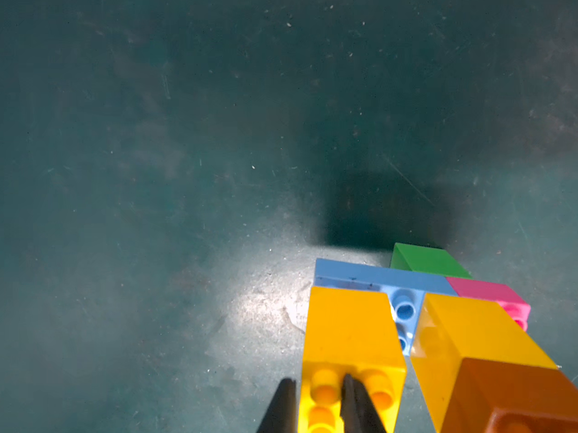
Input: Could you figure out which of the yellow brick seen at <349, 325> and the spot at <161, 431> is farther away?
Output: the spot at <161, 431>
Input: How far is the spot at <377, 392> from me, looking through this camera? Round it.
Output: 0.09 metres
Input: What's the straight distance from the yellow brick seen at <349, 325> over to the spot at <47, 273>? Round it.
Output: 0.20 metres
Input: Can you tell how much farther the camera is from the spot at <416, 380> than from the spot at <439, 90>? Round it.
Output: 0.04 metres
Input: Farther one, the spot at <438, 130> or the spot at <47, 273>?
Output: the spot at <47, 273>
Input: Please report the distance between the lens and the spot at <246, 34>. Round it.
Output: 0.16 metres
